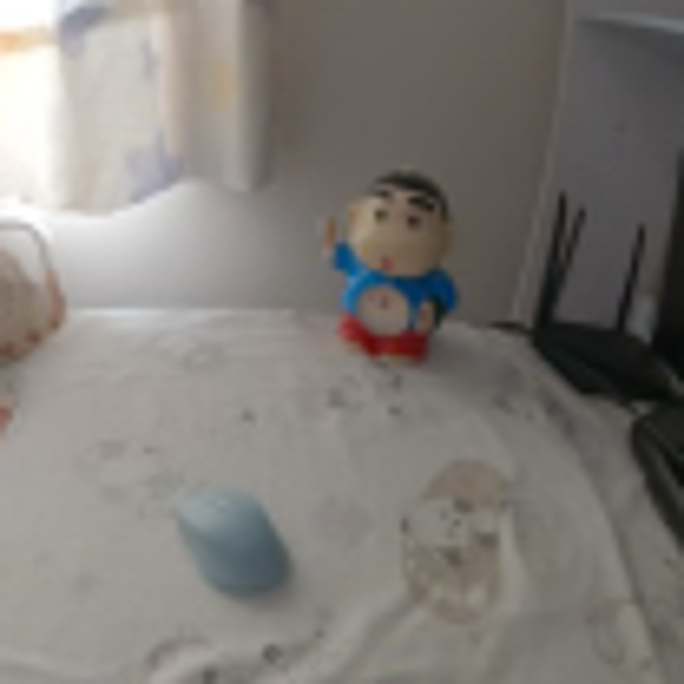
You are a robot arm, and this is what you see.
<question>distance camera the blue cartoon figurine seen at (391, 266)
Measure in inches. A rough figure will do. Digits only.</question>
<answer>24</answer>
<question>Between the white-covered table seen at (101, 634) and the light blue-grey mouse seen at (226, 542), what's closest to the camera?</question>
<answer>white-covered table</answer>
<question>How far are the light blue-grey mouse seen at (226, 542) and the blue cartoon figurine seen at (391, 266) from each other (inches)? A rough figure will do. Digits only.</question>
<answer>14</answer>
<question>How much deeper does the surface at (384, 351) sit in the image than the surface at (82, 391) (inches)? A rough figure will do. Digits only.</question>
<answer>5</answer>
<question>What's the distance from my viewpoint to the surface at (345, 654) (inches)? A rough figure will do. Digits only.</question>
<answer>14</answer>
<question>how far away is the surface at (621, 312) from the camera in this shot
Measure in inches. A rough figure will do. Digits only.</question>
<answer>33</answer>
<question>Range to the surface at (430, 516) (inches)? A rough figure will do. Digits only.</question>
<answer>19</answer>
